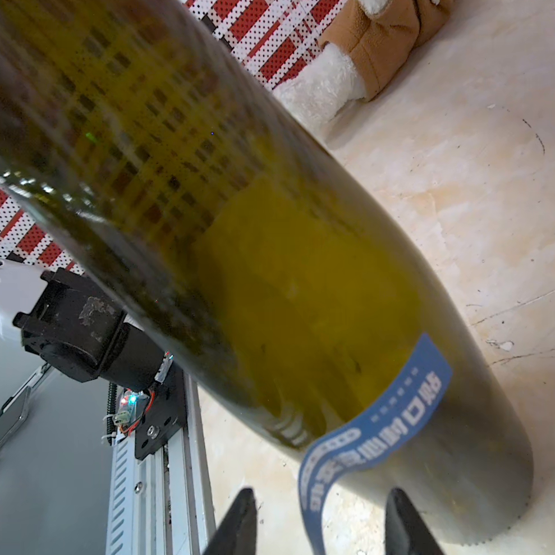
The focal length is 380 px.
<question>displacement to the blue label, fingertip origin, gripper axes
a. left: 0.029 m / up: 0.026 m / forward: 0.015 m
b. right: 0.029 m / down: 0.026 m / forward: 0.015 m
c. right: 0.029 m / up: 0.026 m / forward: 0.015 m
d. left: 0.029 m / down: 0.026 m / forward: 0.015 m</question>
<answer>c</answer>
